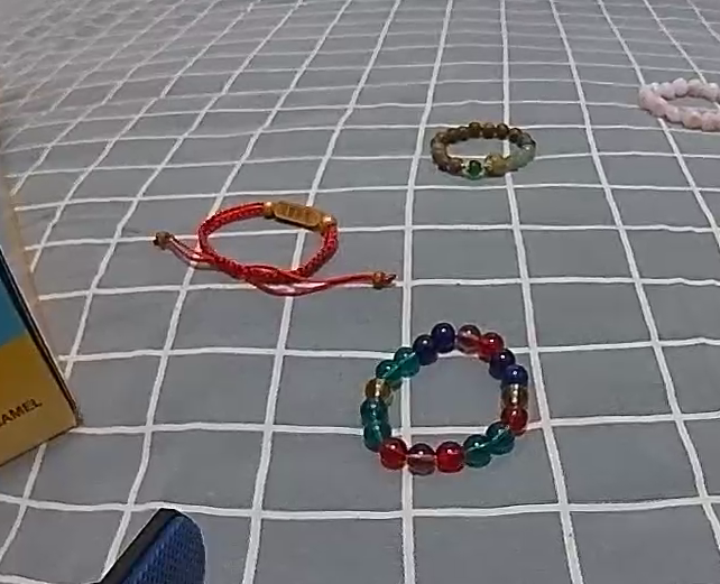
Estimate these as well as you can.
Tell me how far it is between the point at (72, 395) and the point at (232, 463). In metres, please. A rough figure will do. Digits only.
0.09
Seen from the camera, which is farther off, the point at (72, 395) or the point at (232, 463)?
point at (72, 395)
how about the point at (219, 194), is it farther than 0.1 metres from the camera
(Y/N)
Y
